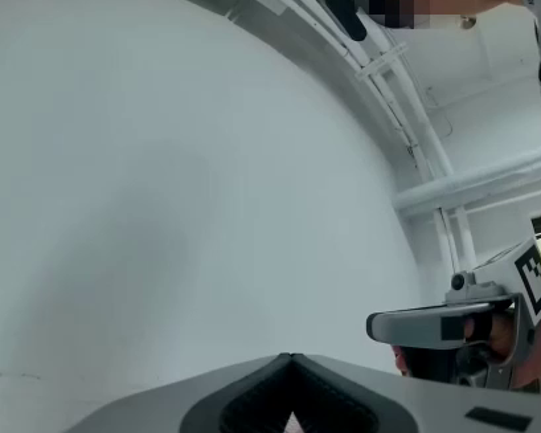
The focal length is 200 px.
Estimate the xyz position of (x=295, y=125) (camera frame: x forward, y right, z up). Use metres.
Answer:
(0.902, 0.109, 0.422)

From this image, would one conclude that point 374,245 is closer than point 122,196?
No

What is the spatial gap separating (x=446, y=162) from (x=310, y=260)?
149.9 centimetres

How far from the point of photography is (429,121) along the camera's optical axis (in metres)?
1.46

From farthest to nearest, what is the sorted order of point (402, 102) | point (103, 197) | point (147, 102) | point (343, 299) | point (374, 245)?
point (402, 102) → point (374, 245) → point (343, 299) → point (147, 102) → point (103, 197)

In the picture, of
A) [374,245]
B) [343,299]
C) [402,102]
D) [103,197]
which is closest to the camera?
[103,197]

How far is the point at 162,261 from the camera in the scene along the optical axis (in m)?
0.37

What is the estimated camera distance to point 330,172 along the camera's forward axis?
0.95 metres

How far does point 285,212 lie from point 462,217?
65.81 inches

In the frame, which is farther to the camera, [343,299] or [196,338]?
[343,299]

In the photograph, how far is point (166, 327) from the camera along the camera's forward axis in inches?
12.81

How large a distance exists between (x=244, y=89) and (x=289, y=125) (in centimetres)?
23.8

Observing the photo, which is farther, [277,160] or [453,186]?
[453,186]

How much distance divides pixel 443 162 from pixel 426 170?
33.2cm

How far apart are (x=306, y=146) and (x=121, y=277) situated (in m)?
0.84

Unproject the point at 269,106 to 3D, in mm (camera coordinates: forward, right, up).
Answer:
(827, -10, 468)

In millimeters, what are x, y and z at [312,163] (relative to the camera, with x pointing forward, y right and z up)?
(877, 183, 237)

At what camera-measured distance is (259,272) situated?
1.682ft

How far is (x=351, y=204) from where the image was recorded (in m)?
0.99

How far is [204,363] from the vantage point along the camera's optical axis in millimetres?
337

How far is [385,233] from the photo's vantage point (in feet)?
3.87

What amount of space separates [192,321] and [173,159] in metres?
0.37

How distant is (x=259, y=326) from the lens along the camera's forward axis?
450 mm
